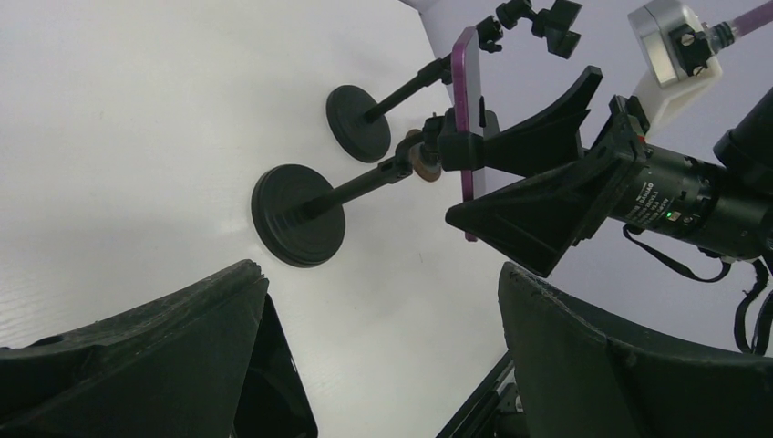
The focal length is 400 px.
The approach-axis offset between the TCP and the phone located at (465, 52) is 0.160 m.
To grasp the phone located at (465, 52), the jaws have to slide right.
